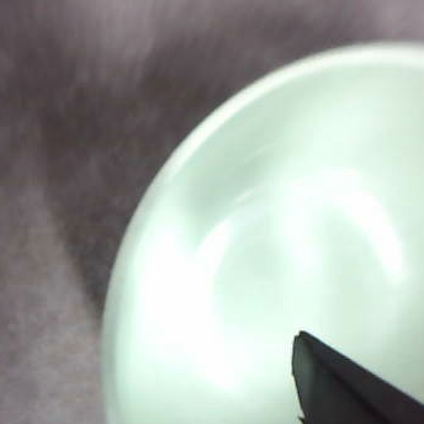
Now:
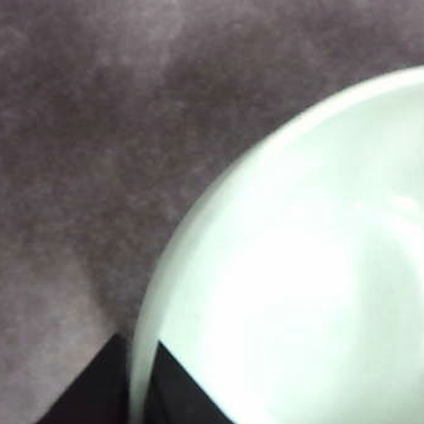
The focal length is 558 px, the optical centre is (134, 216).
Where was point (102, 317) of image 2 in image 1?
[95, 310]
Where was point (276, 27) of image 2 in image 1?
[238, 39]
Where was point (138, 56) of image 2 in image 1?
[114, 71]
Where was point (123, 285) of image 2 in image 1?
hidden
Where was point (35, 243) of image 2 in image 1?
[29, 245]
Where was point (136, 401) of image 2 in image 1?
moved
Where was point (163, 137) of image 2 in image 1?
[141, 143]
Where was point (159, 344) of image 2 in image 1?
moved
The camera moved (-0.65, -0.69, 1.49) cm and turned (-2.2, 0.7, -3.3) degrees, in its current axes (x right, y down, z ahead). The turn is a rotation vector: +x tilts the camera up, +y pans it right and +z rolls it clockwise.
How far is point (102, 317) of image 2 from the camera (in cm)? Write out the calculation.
In image 1: (95, 310)
Lens distortion: small
Without the rotation = (95, 310) rotated by (2.2, -0.7, 3.3) degrees = (84, 286)
Shift in y = 286 - 317 = -31 px
Pixels from centre = 286 - 216 = 70 px
Depth = (focal length · move down - pixels from centre · move ahead) / shift = (558 · (-0.69) - 70 · 1.49) / (-31) = (-385.02 - 104.3) / (-31) = -489.32 / (-31) = 15.8 cm
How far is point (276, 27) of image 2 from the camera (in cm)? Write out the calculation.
In image 1: (238, 39)
Lens distortion: small
Without the rotation = (238, 39) rotated by (2.2, -0.7, 3.3) degrees = (243, 22)
Shift in x = 243 - 276 = -33 px
Pixels from centre = 243 - 134 = 109 px
Depth = (focal length · move right - pixels from centre · move ahead) / shift = (558 · (-0.65) - 109 · 1.49) / (-33) = (-362.7 - 162.41) / (-33) = -525.11 / (-33) = 15.9 cm
